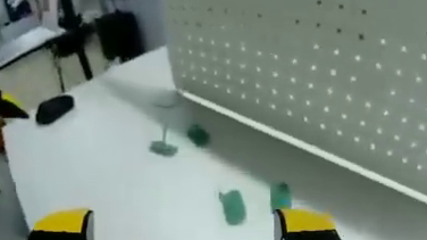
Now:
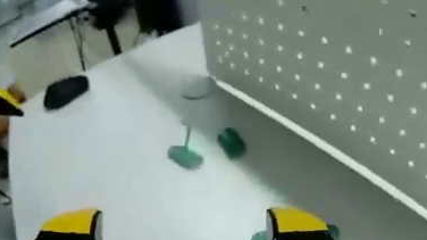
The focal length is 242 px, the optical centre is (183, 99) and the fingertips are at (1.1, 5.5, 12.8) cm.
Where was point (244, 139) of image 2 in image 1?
[208, 132]
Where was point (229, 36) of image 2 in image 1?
[192, 55]
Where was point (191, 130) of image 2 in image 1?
[166, 129]
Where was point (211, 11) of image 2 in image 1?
[176, 33]
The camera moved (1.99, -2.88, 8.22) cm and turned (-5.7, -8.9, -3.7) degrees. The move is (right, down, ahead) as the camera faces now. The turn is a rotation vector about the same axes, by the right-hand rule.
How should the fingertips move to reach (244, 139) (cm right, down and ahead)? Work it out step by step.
Same point in image 1: (208, 132)
Lens distortion: small
With the camera's turn undone = (208, 132) rotated by (5.7, 8.9, 3.7) degrees = (245, 111)
Disparity in y = 111 - 139 = -28 px
Pixels from centre = 111 - 99 = 12 px
Depth = (focal length × move down - pixels from centre × move ahead) / disparity = (242 × (-2.88) - 12 × 8.22) / (-28) = (-696.96 - 98.64) / (-28) = -795.6 / (-28) = 28.4 cm
Right of the camera ≈ 7.4 cm
Down from the camera ≈ 4.8 cm
From the fingertips = (right, down, depth) - fingertips = (7.4, 4.8, 28.4) - (1.1, 5.5, 12.8) = (6.3, -0.7, 15.6) cm
Between the fingers? no
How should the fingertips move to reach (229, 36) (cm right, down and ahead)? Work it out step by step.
Same point in image 1: (192, 55)
Lens distortion: small
With the camera's turn undone = (192, 55) rotated by (5.7, 8.9, 3.7) degrees = (235, 30)
Disparity in x = 235 - 229 = 6 px, too small to triangulate
Depth by eye ≈ 30.4 cm
Right of the camera ≈ 6.0 cm
Down from the camera ≈ -8.2 cm
From the fingertips = (right, down, depth) - fingertips = (6.0, -8.2, 30.4) - (1.1, 5.5, 12.8) = (4.9, -13.7, 17.6) cm
Between the fingers? no
